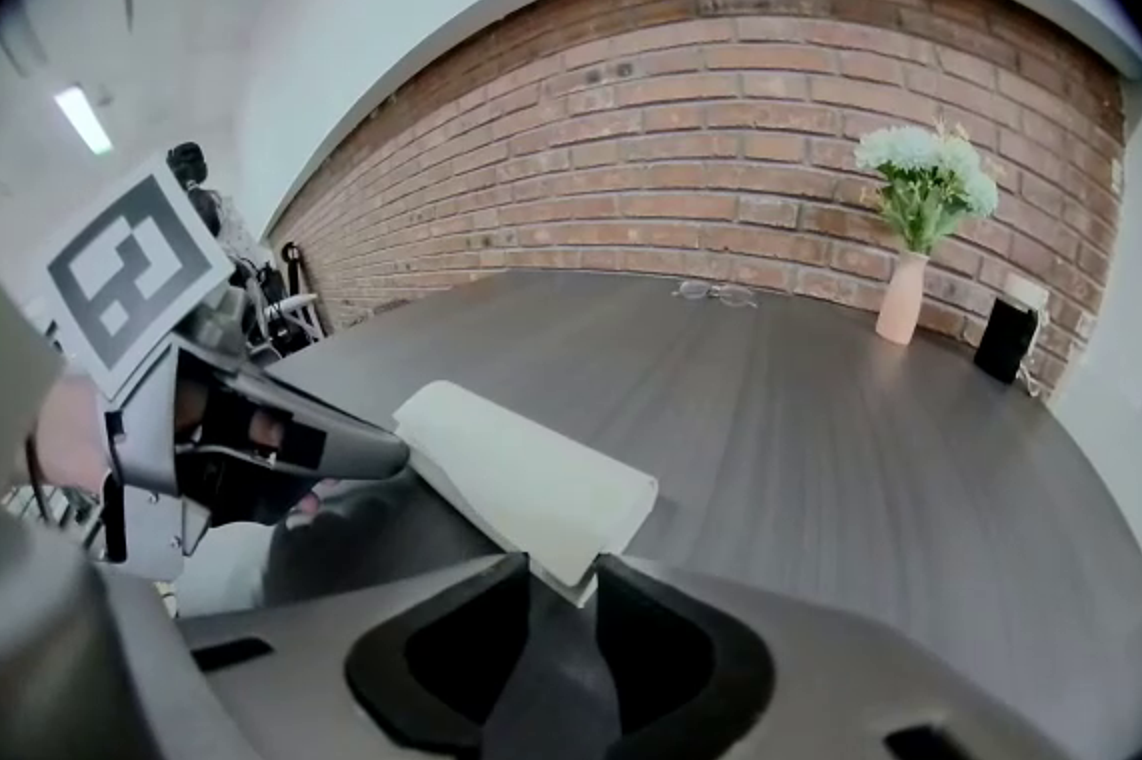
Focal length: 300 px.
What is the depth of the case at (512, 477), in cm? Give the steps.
True span ≈ 5.8 cm
Endpoints: (476, 526), (549, 429)
Apparent span = √((549 − 476)² + (526 − 429)²) = 121 px
Distance = focal length × true span / apparent span = 300 × 5.8 / 121 = 14.4 cm
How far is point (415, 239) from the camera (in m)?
0.997
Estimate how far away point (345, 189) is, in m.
1.106
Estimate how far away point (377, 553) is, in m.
0.134
